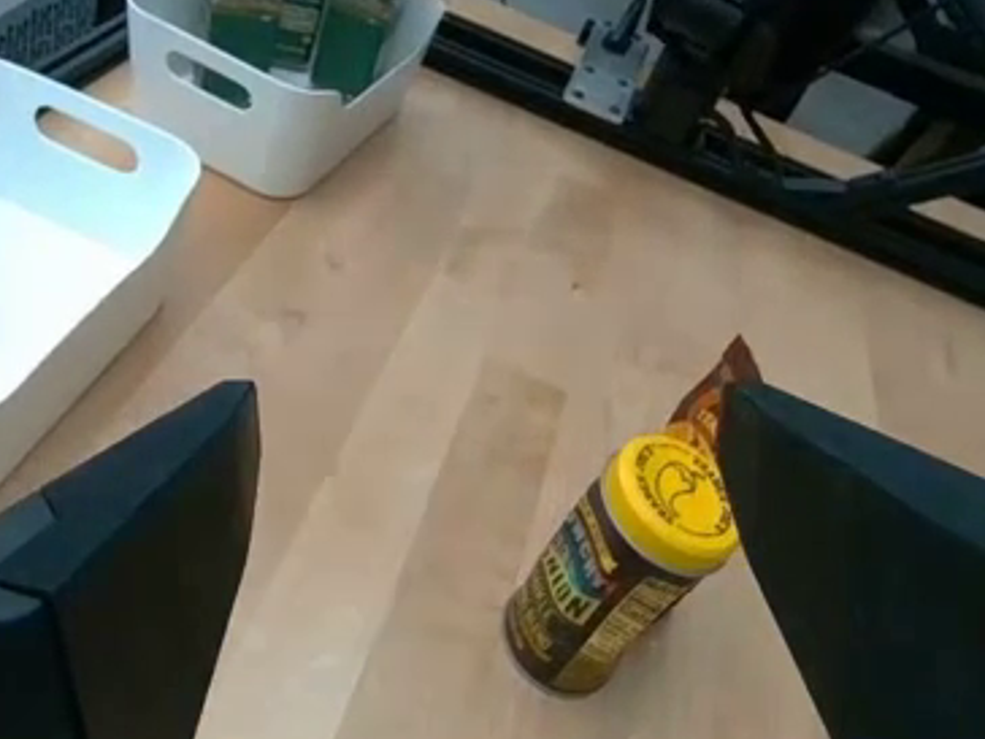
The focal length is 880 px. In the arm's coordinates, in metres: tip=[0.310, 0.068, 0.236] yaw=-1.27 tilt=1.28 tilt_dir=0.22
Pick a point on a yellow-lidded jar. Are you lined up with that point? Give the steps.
Yellow-lidded jar: pixel (645, 540)
Where the gripper would land if lowered vertically: below the picture
Error right in the picture ≈ 0.108 m
Error up in the picture ≈ 0.098 m
Picture right, in the arm's axes = (cos(yaw), sin(yaw)) = (cos(-1.27), sin(-1.27)) = (0.296, -0.955)
Picture up, in the arm's axes = (-sin(yaw), cos(yaw)) = (0.955, 0.296)
Move = error right × picture right + error up × picture up = 0.108 × (0.296, -0.955) + 0.098 × (0.955, 0.296) = (0.126, -0.074) m
Goal = tip + move = (0.310, 0.068) + (0.126, -0.074) = (0.436, -0.006) m
Distance to move = √(0.126² + (-0.074)²) = 0.146 m
Lined up (within 0.02 m)? 0.146 ≥ 0.02, so no
